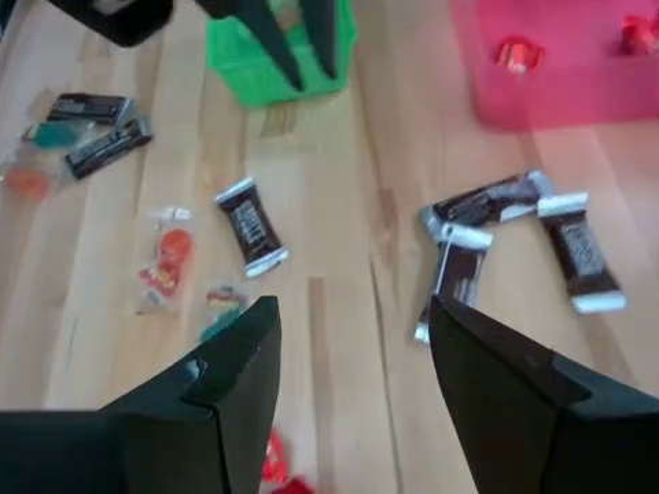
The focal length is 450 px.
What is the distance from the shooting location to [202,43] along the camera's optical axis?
16.69 inches

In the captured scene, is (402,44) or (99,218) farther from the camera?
(402,44)

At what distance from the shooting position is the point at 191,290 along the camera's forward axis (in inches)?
12.17

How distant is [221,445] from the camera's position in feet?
0.193

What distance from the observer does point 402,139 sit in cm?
34.4

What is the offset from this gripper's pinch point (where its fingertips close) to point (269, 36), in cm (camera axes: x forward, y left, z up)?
(6.7, 3.3, 10.2)

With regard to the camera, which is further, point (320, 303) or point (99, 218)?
point (99, 218)

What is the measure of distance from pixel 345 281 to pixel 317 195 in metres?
0.072

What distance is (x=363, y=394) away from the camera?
10.45 inches

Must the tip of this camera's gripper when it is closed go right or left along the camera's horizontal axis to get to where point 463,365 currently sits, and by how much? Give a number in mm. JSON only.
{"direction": "right", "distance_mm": 17}

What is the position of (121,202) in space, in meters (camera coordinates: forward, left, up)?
(0.351, 0.165, 0.036)

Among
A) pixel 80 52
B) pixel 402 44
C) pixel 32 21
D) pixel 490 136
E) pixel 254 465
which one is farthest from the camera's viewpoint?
pixel 32 21

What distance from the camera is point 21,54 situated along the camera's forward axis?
452mm

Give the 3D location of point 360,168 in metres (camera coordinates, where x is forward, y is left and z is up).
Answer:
(0.337, -0.023, 0.060)

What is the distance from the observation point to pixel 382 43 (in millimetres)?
393

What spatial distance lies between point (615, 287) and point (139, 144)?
0.366m

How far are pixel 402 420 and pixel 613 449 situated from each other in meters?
0.219

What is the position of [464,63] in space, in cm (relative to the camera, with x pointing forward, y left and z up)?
(36.9, -11.2, 15.2)

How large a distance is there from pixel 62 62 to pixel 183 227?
0.255 meters

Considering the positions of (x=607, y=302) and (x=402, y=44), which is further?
(x=402, y=44)

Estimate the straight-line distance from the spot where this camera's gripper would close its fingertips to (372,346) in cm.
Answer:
17.5

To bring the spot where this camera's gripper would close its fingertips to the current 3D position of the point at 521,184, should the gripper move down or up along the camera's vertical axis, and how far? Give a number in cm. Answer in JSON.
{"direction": "up", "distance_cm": 6.0}

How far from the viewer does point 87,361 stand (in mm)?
295

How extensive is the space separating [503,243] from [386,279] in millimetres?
81

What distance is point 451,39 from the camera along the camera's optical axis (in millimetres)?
386

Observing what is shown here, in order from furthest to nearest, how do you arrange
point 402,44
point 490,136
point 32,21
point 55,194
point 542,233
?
point 32,21, point 402,44, point 55,194, point 490,136, point 542,233

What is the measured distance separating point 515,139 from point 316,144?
150 mm
